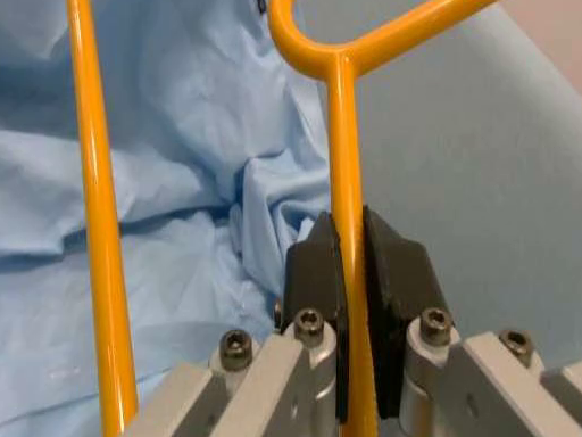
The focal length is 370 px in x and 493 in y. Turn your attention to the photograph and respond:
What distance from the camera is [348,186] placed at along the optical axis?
127 mm

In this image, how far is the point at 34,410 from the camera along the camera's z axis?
205 mm

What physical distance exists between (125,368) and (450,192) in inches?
19.66

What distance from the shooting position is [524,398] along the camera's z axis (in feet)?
0.195

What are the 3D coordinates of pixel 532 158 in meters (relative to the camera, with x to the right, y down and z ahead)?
(0.319, -0.059, 0.466)

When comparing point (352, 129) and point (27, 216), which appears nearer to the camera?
point (352, 129)

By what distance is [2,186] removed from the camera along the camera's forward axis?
284mm

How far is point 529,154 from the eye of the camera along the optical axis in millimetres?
468

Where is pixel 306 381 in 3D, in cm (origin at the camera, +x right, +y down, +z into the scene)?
(0.3, 2.6, 7.8)

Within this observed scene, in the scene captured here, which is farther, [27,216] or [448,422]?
[27,216]

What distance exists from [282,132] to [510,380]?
12.88 inches

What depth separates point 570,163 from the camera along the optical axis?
45.1 centimetres

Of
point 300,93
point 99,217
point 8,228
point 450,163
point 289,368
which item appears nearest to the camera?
point 289,368

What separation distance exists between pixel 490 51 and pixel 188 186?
41.7cm

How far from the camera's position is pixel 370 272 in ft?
0.367

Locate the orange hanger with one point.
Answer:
[343,135]

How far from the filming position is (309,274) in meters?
0.104

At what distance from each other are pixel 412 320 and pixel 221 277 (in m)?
0.252
